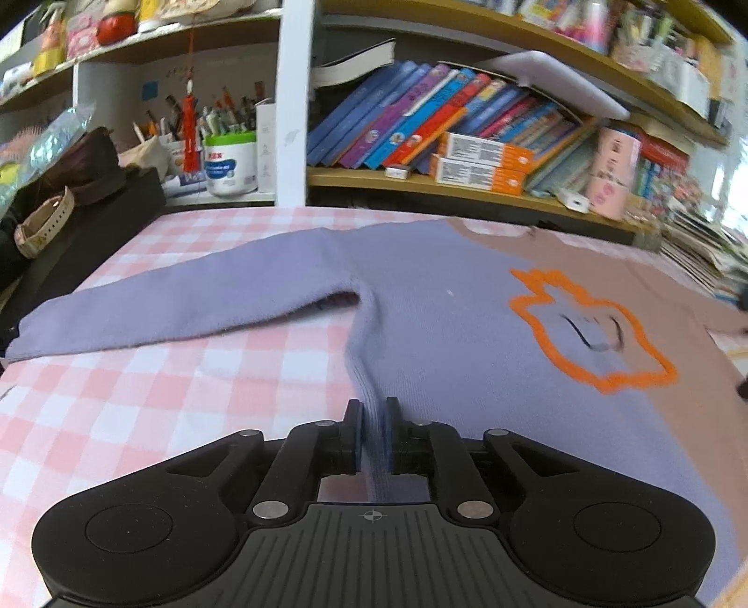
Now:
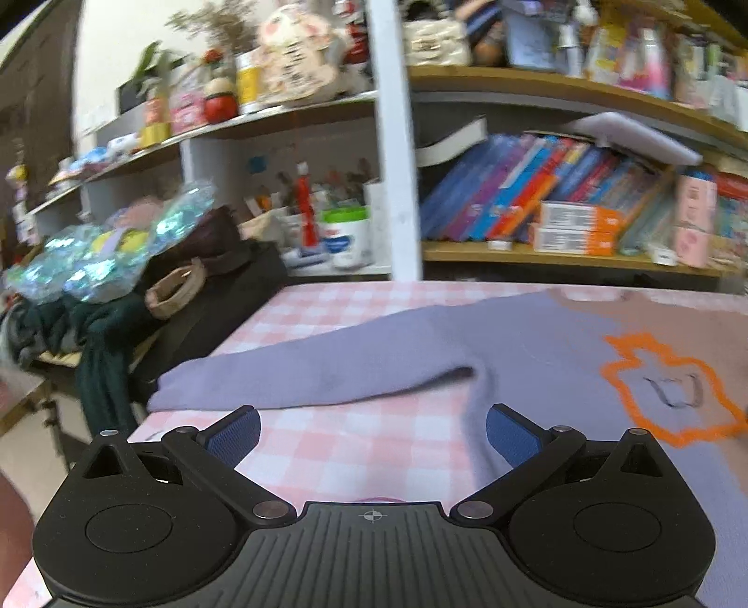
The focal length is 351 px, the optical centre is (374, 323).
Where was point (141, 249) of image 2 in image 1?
[14, 180]
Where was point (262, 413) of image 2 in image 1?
[113, 353]
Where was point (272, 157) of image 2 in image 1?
[167, 82]
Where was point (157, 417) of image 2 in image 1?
[13, 369]
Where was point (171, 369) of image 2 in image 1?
[30, 312]
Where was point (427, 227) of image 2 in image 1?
[319, 151]
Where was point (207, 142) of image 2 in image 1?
[100, 66]
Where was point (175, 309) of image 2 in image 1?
[41, 245]
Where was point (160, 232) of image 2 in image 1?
[33, 159]
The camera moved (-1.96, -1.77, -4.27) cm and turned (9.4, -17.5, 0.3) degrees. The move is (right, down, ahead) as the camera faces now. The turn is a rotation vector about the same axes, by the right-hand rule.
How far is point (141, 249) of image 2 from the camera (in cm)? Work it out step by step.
Match in image 1: (14, 180)
Lens distortion: too large to triangulate
Estimated depth ≈ 39.2 cm
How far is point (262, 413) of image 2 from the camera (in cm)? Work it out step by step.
Match in image 1: (113, 353)
Lens distortion: too large to triangulate
Estimated depth ≈ 26.8 cm
